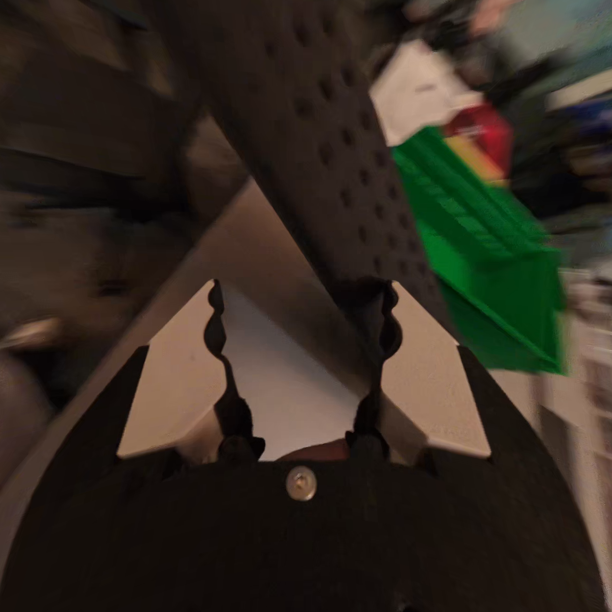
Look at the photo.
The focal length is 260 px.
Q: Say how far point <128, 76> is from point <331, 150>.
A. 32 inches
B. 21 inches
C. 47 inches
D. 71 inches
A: C
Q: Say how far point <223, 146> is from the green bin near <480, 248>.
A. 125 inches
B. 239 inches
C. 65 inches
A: C
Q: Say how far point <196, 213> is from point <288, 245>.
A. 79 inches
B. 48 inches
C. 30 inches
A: B
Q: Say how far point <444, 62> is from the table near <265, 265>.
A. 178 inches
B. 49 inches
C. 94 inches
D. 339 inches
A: B
